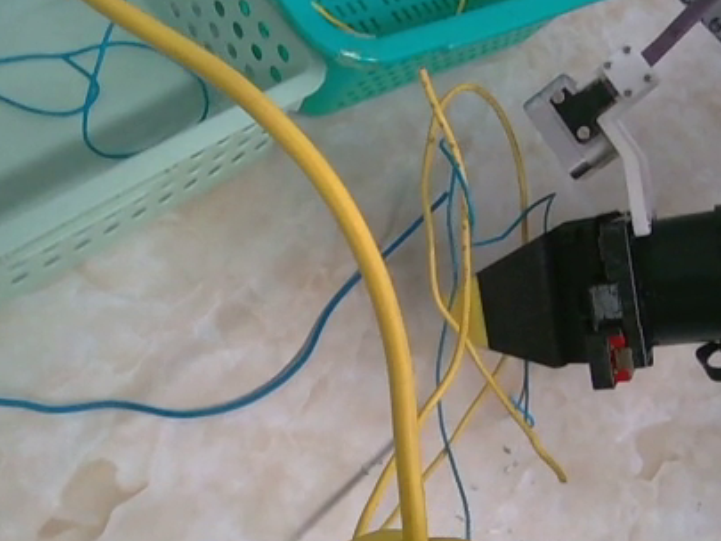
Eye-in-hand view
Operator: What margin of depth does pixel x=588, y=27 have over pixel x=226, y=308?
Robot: 17.9 centimeters
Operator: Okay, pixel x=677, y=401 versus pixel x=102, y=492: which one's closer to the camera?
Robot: pixel x=102, y=492
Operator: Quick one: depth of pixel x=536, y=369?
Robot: 39.8 centimeters
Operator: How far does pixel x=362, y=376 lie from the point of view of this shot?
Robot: 36.4 centimeters
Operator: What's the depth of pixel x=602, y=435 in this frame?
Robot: 39.3 centimeters
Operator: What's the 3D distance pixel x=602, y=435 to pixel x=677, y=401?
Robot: 6.5 centimeters
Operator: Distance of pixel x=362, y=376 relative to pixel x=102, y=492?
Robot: 13.3 centimeters
